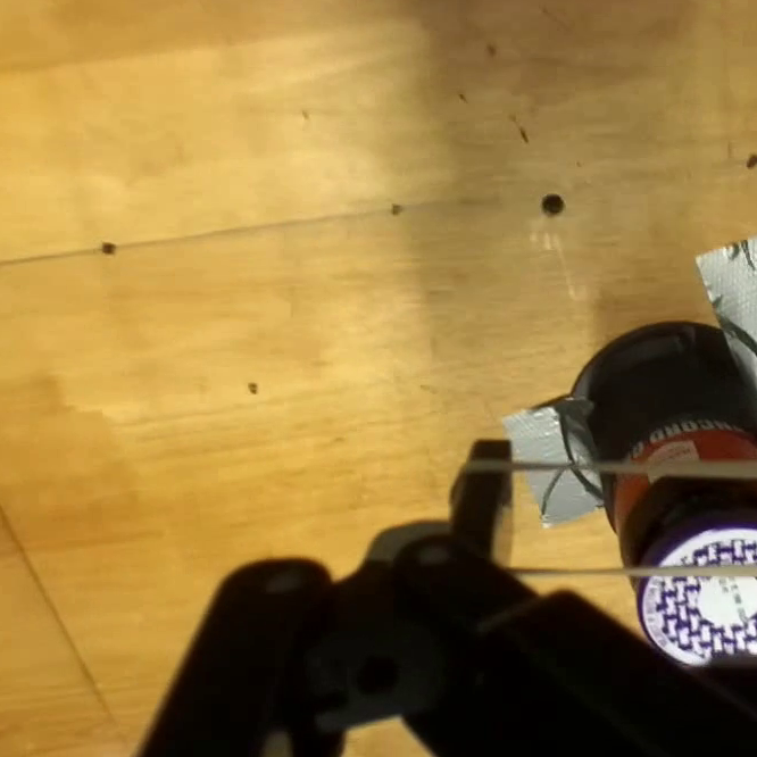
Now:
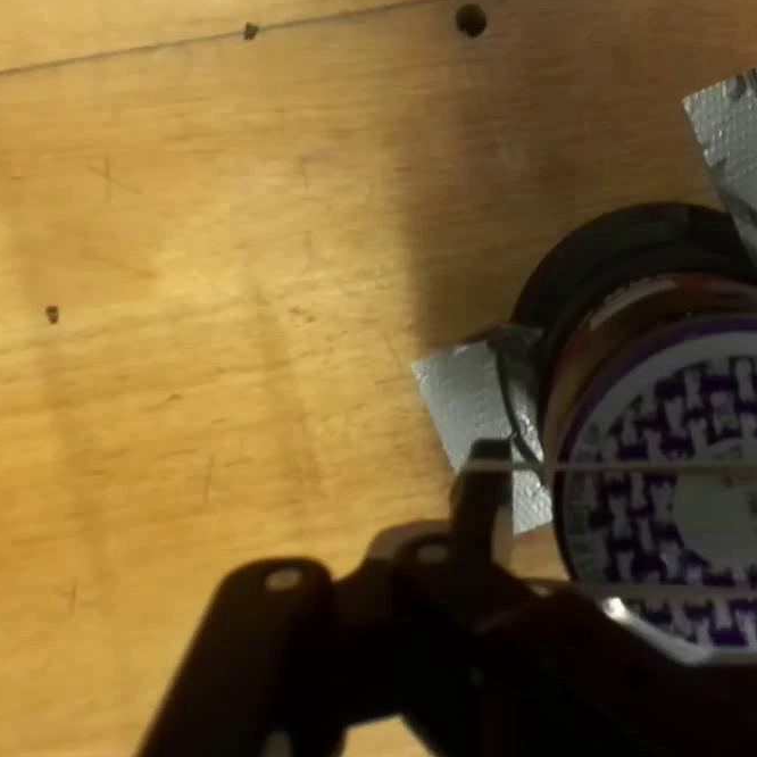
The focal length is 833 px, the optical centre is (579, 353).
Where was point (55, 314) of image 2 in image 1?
[254, 388]
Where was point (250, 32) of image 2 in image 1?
[396, 210]
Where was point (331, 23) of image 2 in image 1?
[453, 204]
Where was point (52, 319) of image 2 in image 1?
[253, 391]
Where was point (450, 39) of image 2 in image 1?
[537, 217]
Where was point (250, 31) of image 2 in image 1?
[396, 209]
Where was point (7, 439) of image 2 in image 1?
[222, 465]
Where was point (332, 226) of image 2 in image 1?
[450, 335]
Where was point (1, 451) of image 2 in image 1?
[219, 473]
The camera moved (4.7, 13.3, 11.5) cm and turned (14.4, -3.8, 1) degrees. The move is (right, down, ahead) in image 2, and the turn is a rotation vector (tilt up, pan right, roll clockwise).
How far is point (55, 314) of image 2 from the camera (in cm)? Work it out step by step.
Match in image 1: (254, 388)
Lens distortion: small
Without the rotation = (254, 388) rotated by (-14.4, 3.8, -1) degrees = (306, 607)
Shift in y = 607 - 314 = 293 px
Pixels from centre = 607 - 353 = 254 px
Depth = (focal length * move down - pixels from centre * move ahead) / shift = (833 * 13.3 - 254 * 11.5) / 293 = (11078.9 - 2921) / 293 = 8157.9 / 293 = 27.8 cm
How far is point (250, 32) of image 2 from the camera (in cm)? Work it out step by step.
Match in image 1: (396, 210)
Lens distortion: small
Without the rotation = (396, 210) rotated by (-14.4, 3.8, -1) degrees = (454, 424)
Shift in y = 424 - 32 = 392 px
Pixels from centre = 424 - 353 = 71 px
Depth = (focal length * move down - pixels from centre * move ahead) / shift = (833 * 13.3 - 71 * 11.5) / 392 = (11078.9 - 816.5) / 392 = 10262.4 / 392 = 26.2 cm
